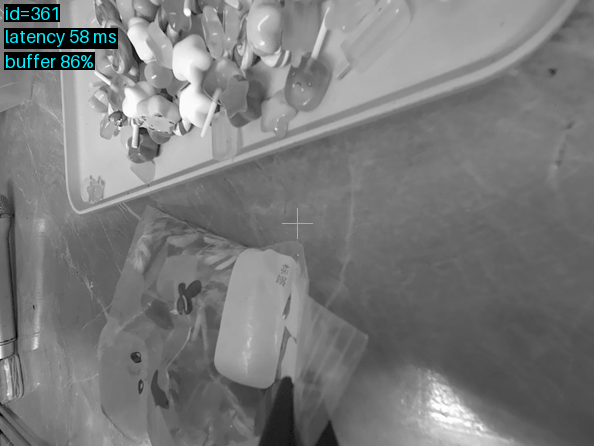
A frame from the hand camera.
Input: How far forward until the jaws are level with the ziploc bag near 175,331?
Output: ~0.053 metres.
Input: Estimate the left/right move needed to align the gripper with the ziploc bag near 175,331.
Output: 0.064 metres to the left.
